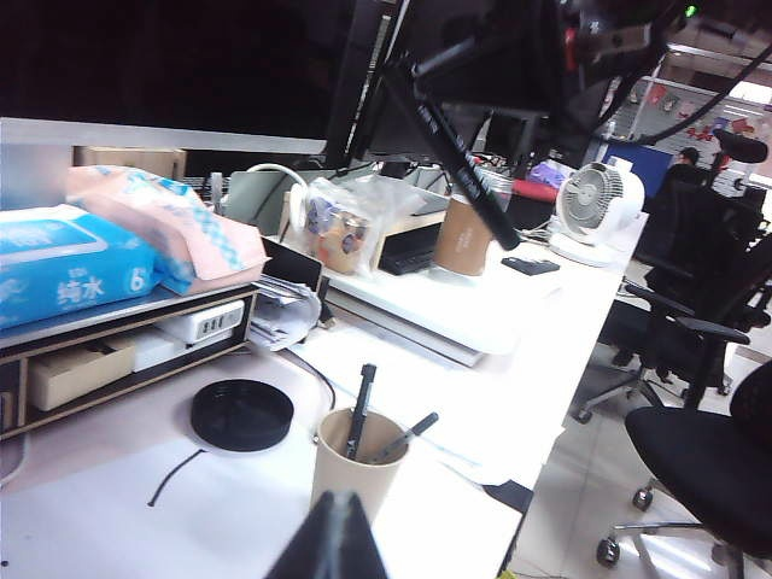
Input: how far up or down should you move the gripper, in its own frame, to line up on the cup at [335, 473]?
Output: 23.5 centimeters down
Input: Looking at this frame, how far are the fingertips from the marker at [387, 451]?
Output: 36.2 centimeters
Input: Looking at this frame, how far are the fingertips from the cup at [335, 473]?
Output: 32.7 centimeters
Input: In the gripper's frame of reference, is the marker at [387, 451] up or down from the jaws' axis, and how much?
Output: 25.1 centimeters down
